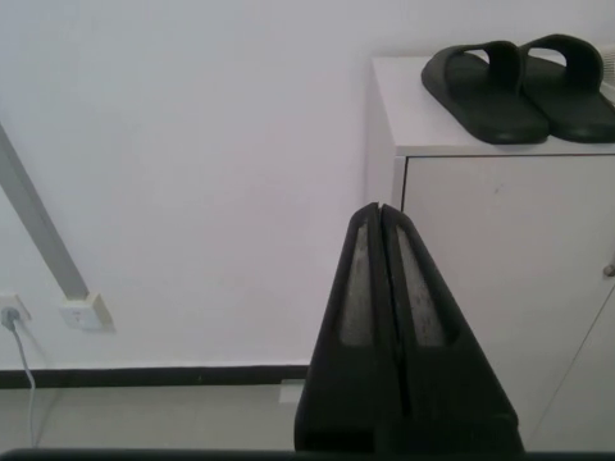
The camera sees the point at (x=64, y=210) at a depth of 668 millimeters.
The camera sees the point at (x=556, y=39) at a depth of 359 millimeters.
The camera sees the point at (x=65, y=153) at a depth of 610 millimeters.
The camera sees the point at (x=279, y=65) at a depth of 530 millimeters.
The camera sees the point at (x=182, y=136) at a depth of 589 millimeters.
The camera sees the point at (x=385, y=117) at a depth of 356 millimeters.
